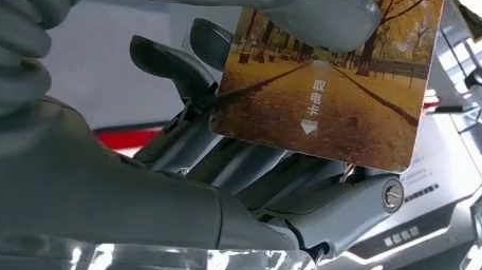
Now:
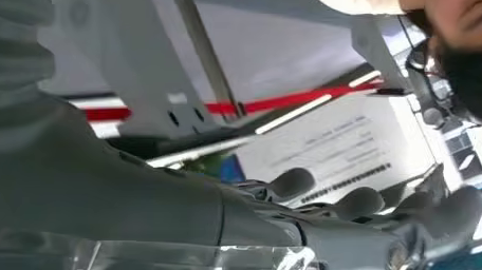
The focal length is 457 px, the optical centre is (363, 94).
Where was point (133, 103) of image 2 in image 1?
hidden
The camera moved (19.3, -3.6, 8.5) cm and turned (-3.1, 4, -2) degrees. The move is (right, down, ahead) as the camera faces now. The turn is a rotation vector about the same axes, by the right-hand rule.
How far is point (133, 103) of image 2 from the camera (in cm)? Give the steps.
Match in image 1: hidden, so can't triangulate
Depth by eye: about 132.1 cm
